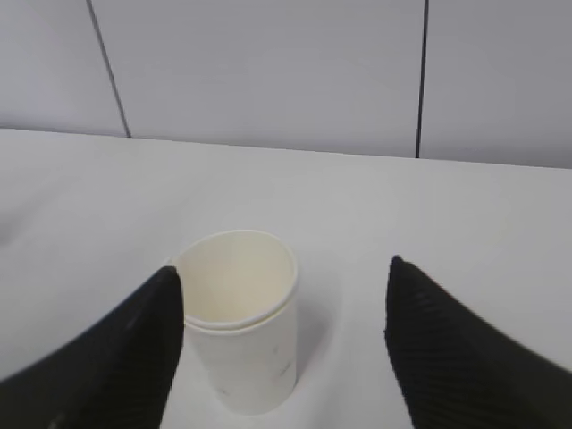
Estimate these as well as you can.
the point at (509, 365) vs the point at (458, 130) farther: the point at (458, 130)
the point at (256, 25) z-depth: 49 cm
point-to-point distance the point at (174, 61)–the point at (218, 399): 42 cm
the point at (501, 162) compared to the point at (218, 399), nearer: the point at (218, 399)
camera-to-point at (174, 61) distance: 55 cm
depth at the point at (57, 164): 57 cm
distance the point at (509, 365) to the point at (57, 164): 61 cm
